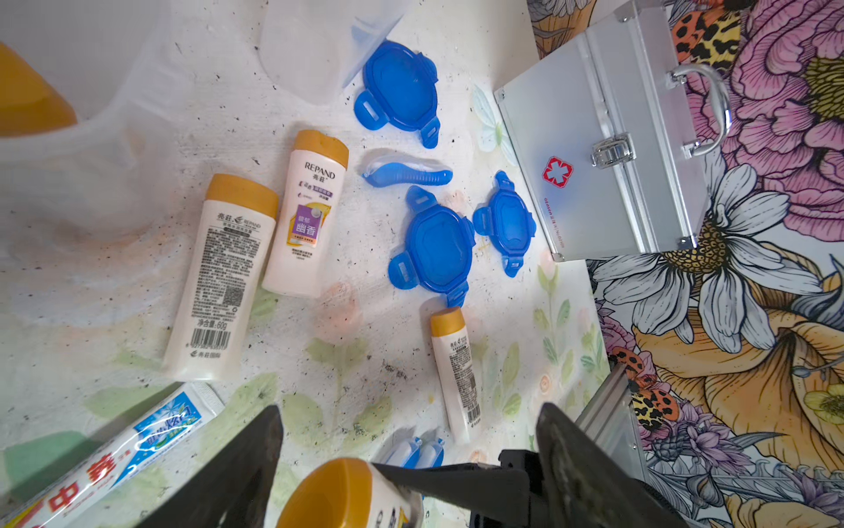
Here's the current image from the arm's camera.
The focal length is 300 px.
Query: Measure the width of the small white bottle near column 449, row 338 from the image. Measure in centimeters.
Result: 3.4 centimeters
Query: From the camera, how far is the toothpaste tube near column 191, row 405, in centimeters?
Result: 18.0 centimeters
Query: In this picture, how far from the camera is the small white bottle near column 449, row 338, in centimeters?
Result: 28.8 centimeters
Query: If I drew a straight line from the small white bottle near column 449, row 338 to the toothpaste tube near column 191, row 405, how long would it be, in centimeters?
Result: 20.2 centimeters
